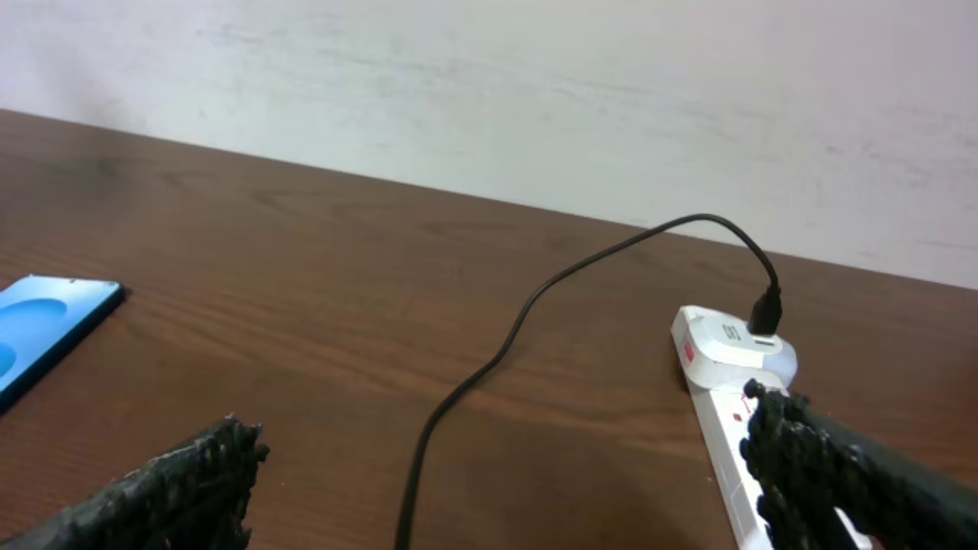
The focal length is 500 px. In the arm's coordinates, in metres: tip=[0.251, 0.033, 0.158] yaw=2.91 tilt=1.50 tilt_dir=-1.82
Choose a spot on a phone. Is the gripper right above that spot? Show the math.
Phone: at (52, 306)
Spot straight below the gripper: below the picture
Offset right in the picture ≈ -0.283 m
Offset up in the picture ≈ 0.220 m
Picture right, in the arm's axes = (cos(yaw), sin(yaw)) = (cos(2.91), sin(2.91)) = (-0.973, 0.230)
Picture up, in the arm's axes = (-sin(yaw), cos(yaw)) = (-0.230, -0.973)
Move = offset right * picture right + offset up * picture up = -0.283 * (-0.973, 0.230) + 0.220 * (-0.230, -0.973) = (0.225, -0.279) m
Target = tip + move = (0.251, 0.033) + (0.225, -0.279) = (0.476, -0.246) m
Distance to move = sqrt(0.225^2 + (-0.279)^2) = 0.358 m
Lined up (within 0.02 m)? 0.358 >= 0.02, so no
